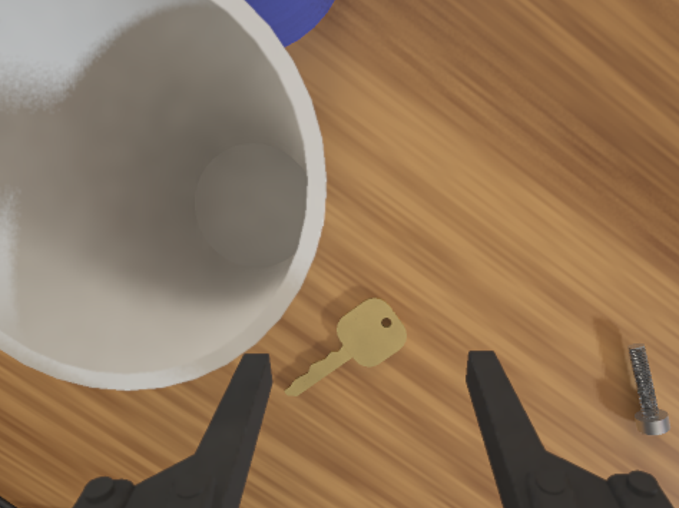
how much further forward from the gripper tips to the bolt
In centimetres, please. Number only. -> 4.8
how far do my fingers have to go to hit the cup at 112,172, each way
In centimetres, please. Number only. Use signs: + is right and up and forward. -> -6.8, 4.0, 3.3
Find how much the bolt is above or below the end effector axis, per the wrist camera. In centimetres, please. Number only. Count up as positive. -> -4.3
